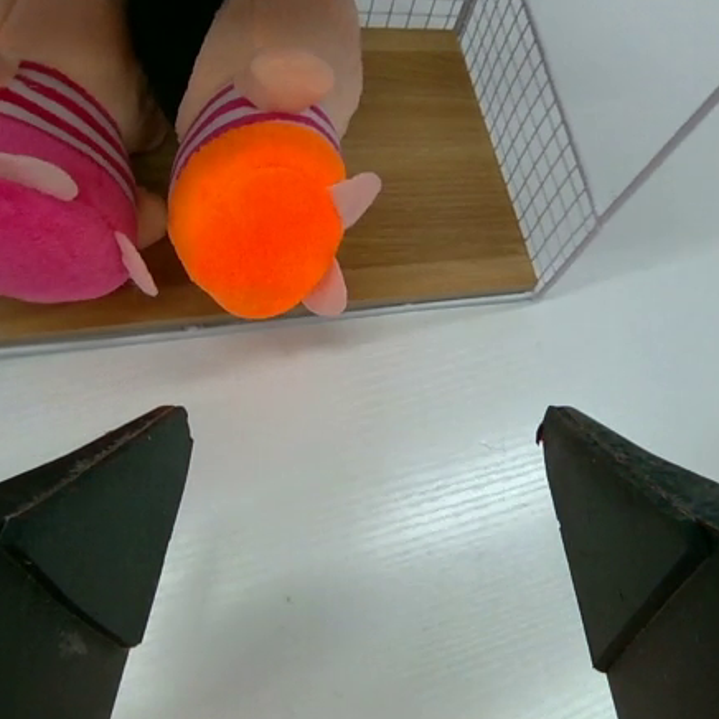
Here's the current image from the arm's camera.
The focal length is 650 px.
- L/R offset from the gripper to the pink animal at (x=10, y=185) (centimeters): left 12
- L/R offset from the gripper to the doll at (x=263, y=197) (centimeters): left 4
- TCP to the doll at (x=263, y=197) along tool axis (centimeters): 10
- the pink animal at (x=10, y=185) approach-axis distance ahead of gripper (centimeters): 9
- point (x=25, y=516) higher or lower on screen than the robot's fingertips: lower
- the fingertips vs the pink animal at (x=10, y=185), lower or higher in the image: lower
